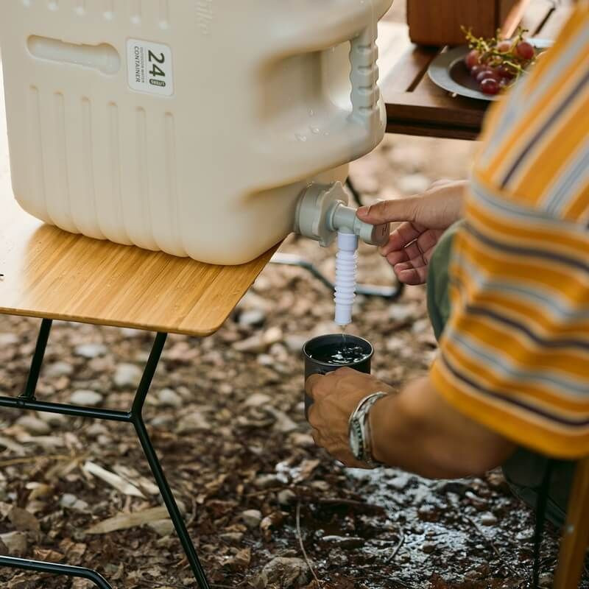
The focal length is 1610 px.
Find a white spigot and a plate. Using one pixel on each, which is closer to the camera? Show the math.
White spigot: pixel (348, 230), depth ≈ 192.5 cm
Plate: pixel (460, 74), depth ≈ 226.0 cm
Comparison: 192.5 < 226.0
Closer: white spigot
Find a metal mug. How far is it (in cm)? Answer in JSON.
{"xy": [331, 367], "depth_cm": 185.5}
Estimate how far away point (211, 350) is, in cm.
280.0
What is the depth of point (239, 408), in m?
2.624
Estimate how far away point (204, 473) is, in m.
2.454
